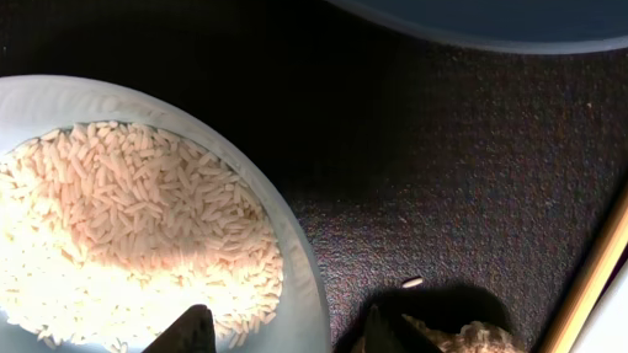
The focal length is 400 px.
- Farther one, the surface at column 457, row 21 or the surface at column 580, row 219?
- the surface at column 580, row 219
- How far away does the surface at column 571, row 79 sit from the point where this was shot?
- 13.2 centimeters
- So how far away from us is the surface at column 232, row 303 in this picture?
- 12.6 centimeters
